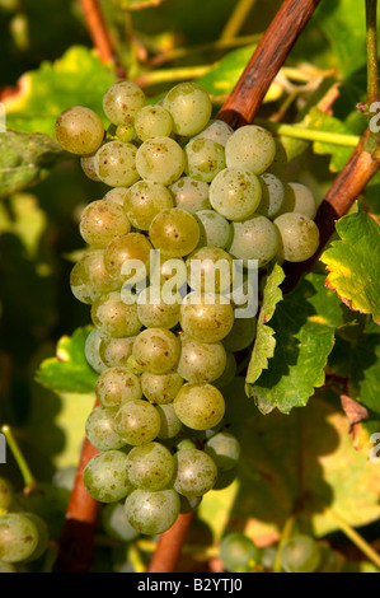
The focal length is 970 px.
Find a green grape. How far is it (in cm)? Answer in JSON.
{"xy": [153, 510], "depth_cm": 28.2}
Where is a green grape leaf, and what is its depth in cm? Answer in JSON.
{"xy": [299, 346], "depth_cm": 31.0}
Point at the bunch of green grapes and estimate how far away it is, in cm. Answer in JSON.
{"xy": [170, 288], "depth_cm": 28.1}
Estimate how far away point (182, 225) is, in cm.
27.3
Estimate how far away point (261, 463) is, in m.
0.401
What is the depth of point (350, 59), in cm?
39.7
